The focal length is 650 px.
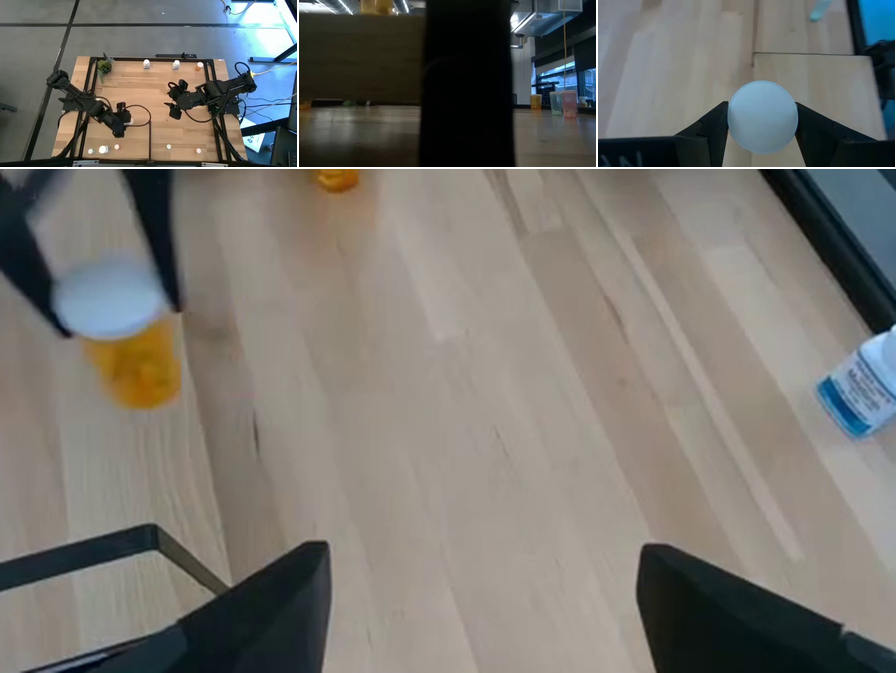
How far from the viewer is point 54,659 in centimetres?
33.3

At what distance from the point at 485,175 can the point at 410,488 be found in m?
0.30

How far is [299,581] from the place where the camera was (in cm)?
8.6

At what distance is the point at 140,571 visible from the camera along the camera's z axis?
1.177 feet

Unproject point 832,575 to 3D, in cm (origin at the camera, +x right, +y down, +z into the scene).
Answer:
(25.6, 10.3, 43.3)

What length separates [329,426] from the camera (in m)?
0.46

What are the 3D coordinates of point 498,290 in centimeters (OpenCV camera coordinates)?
(4.0, -10.3, 52.9)

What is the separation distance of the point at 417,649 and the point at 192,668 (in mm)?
352

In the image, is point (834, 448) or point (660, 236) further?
point (660, 236)

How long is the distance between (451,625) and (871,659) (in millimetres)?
353

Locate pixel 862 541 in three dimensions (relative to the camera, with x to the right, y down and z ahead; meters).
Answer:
(0.283, 0.082, 0.446)

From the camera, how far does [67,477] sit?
0.38 metres

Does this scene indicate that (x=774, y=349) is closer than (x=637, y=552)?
No

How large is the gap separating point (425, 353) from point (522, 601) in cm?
19.7

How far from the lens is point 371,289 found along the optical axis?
1.712 ft

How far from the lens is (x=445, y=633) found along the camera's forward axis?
39.9 cm

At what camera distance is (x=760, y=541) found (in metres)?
0.44

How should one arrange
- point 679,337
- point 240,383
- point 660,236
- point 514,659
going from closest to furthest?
point 514,659 < point 240,383 < point 679,337 < point 660,236

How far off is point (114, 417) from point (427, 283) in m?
0.26

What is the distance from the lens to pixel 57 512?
1.221 feet

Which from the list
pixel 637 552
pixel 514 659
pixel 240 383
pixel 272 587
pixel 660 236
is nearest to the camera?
pixel 272 587

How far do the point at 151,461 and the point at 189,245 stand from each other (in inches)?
8.72
